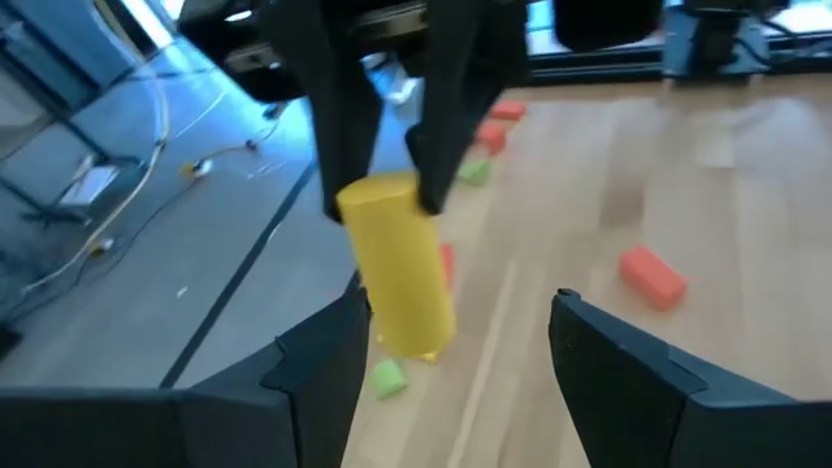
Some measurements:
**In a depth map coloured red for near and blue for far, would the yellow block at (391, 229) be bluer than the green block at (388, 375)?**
No.

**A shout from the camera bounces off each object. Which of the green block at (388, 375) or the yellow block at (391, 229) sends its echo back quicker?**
The yellow block.

